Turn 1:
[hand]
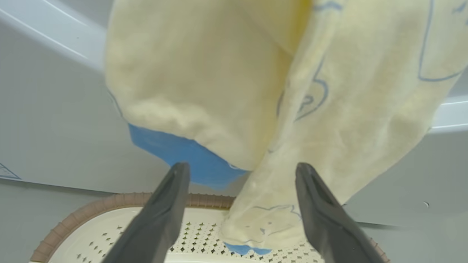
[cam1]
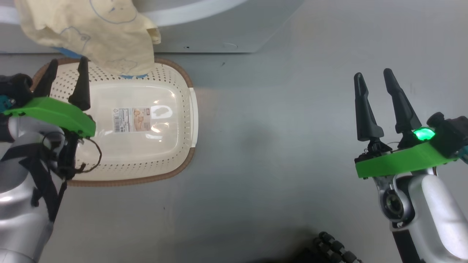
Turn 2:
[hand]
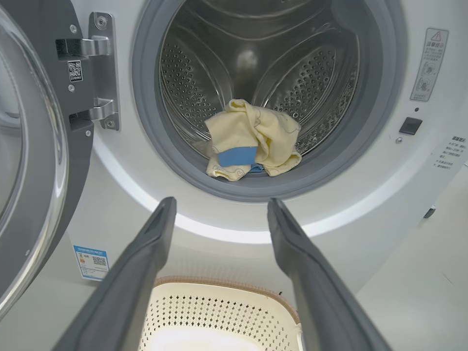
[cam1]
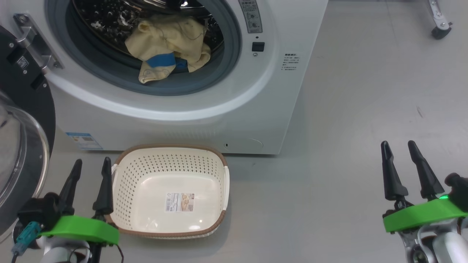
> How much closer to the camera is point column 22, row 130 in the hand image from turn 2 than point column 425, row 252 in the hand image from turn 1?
24.1 centimetres
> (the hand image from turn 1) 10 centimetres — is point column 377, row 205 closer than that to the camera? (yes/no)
No
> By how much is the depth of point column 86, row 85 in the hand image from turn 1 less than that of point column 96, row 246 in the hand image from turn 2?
26.6 centimetres
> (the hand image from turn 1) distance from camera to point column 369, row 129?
Approx. 13.7 centimetres
